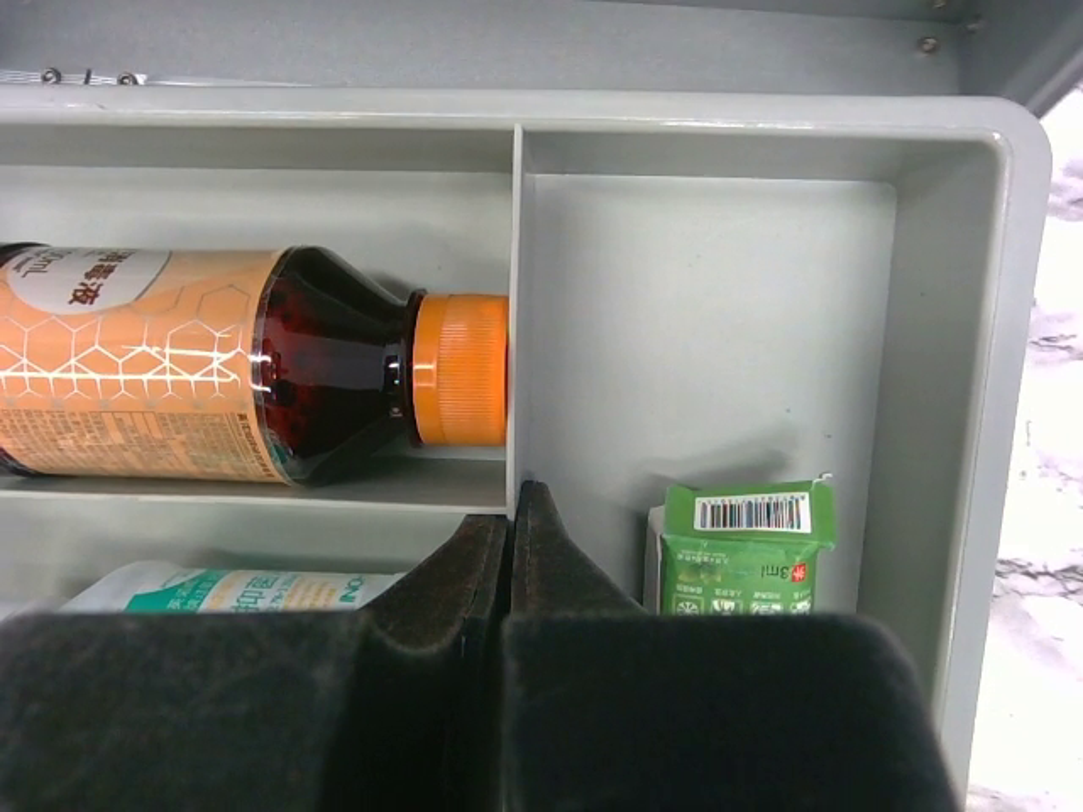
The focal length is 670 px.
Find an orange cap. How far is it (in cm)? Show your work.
Position in the image: (461, 334)
Edge pixels: (460, 295), (460, 444)
Size in the image = 444 − 295 = 149 px
True size ≈ 2.6 cm
Depth = focal length × true size / size in the image = 670 × 2.6 / 149 = 11.7 cm
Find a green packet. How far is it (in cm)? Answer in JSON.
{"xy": [731, 550], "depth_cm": 13.4}
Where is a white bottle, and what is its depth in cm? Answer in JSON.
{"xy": [148, 584], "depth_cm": 13.4}
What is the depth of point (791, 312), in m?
0.143
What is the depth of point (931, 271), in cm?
12.7
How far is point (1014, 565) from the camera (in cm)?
26.8
